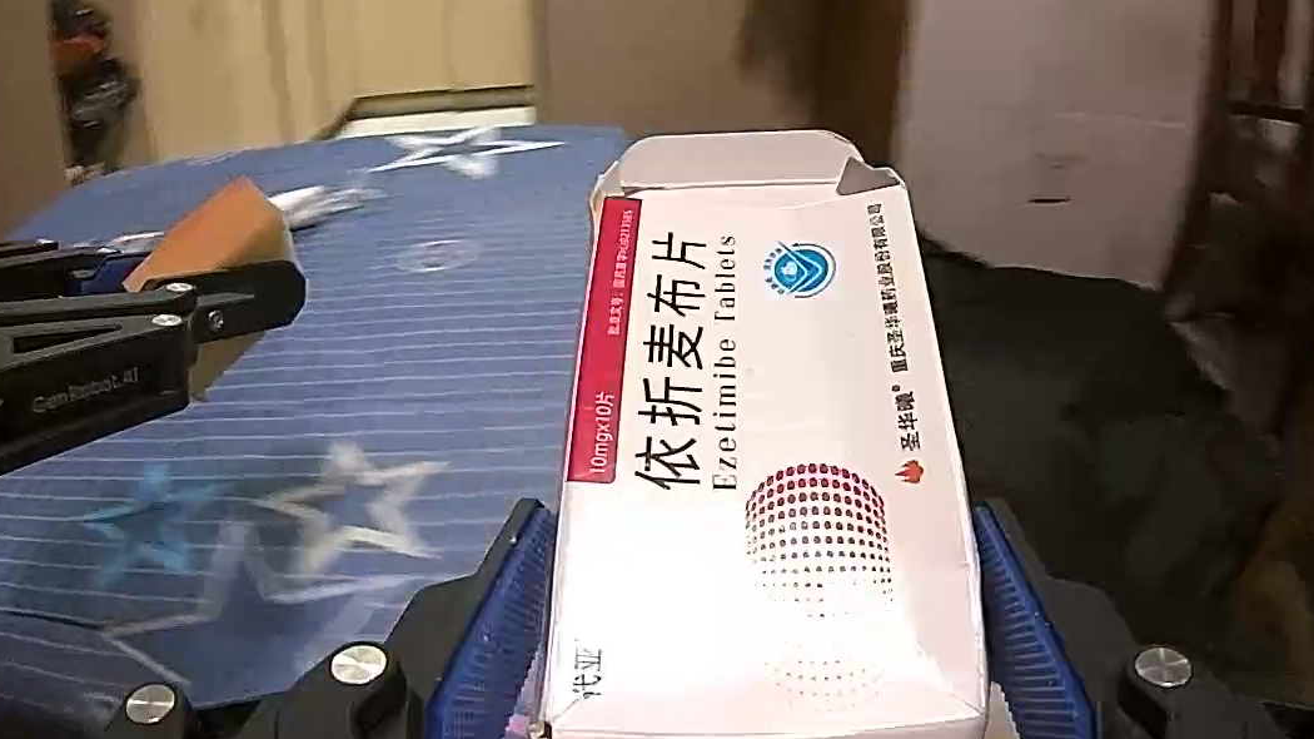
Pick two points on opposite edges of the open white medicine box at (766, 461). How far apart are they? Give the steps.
Real span ≈ 6.2 cm
Edges: (565, 474), (957, 450)
Span in the image = √((957 - 565)² + (474 - 450)²) = 393 px
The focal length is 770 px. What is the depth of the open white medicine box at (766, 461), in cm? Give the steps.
Depth = focal length × real span / span in the image = 770 × 6.2 / 393 = 12.1 cm
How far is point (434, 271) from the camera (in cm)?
39.8
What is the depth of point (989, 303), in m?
1.175
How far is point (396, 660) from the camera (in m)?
0.072
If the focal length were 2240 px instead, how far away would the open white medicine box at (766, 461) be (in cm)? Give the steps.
Depth = focal length × real span / span in the image = 2240 × 6.2 / 393 = 35.3 cm
